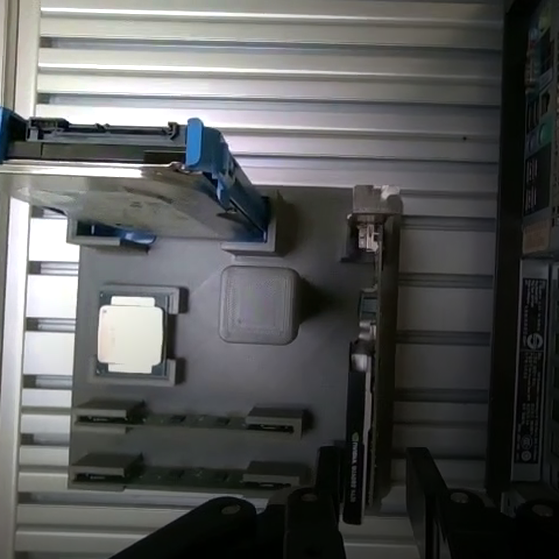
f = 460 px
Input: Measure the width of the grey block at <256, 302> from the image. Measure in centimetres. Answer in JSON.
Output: {"result_cm": 3.0}
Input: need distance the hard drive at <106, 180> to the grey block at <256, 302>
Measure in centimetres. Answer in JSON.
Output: {"result_cm": 7.2}
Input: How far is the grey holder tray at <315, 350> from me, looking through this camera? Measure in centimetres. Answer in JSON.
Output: {"result_cm": 30.9}
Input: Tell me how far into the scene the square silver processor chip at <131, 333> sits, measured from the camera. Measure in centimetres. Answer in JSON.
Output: {"result_cm": 29.4}
